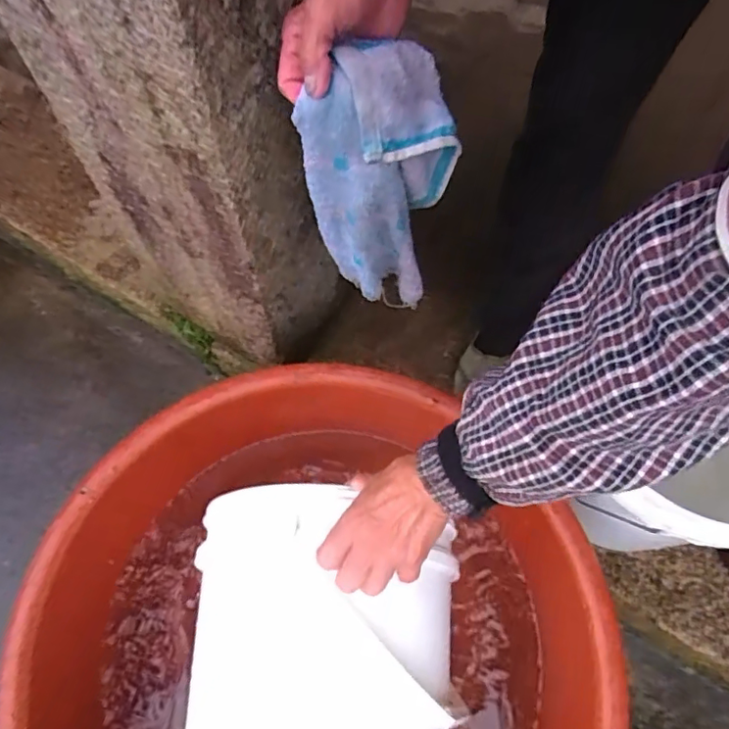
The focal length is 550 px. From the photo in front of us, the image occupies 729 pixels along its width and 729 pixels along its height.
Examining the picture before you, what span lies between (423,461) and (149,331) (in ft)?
2.433

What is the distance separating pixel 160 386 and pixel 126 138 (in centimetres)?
53.3

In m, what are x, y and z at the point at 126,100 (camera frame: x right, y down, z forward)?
(-0.200, -0.223, 0.466)

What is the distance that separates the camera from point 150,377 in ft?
3.168

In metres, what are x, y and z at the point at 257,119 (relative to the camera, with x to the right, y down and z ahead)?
(-0.092, -0.209, 0.471)

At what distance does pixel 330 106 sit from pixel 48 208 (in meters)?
0.819

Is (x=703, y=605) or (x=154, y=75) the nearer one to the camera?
(x=154, y=75)

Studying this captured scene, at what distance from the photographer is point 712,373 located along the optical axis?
0.719 feet

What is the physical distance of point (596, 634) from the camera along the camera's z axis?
50.0 centimetres

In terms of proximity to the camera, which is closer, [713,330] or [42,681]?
[713,330]

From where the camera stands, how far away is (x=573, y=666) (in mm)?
524

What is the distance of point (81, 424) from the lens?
0.889m

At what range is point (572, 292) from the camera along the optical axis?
310 mm

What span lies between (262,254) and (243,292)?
7.4 cm

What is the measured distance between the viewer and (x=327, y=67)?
1.222ft

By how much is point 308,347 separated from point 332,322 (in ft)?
0.178

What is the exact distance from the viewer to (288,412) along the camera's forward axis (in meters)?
0.624

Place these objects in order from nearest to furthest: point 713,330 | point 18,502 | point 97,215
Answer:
point 713,330 → point 18,502 → point 97,215

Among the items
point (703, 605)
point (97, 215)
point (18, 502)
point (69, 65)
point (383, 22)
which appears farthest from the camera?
point (97, 215)

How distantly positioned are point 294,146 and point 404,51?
0.181 m

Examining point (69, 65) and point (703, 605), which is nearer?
point (69, 65)

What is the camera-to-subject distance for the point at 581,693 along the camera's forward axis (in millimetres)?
503

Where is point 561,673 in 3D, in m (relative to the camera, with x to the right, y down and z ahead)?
(0.195, 0.306, 0.546)
